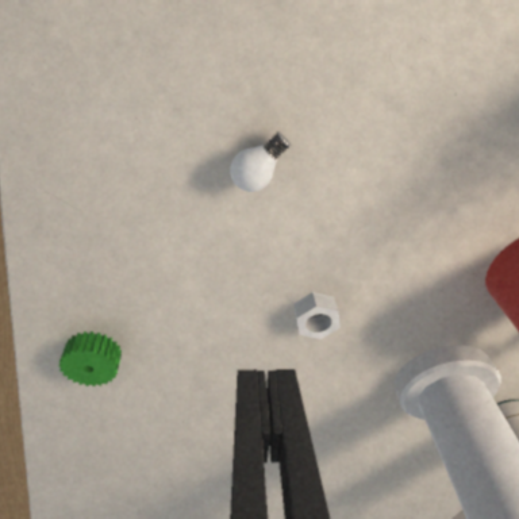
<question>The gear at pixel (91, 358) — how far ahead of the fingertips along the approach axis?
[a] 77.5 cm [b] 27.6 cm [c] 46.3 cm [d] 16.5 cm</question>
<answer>d</answer>
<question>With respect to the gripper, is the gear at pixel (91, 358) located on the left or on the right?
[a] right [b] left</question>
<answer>b</answer>
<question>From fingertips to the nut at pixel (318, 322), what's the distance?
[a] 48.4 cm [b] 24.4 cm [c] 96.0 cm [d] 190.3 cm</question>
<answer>b</answer>
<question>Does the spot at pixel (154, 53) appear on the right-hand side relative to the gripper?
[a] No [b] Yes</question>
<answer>a</answer>
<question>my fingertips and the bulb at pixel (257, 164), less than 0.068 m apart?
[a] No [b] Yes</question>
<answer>a</answer>
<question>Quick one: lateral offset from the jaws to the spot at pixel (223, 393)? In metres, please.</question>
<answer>left: 0.016 m</answer>
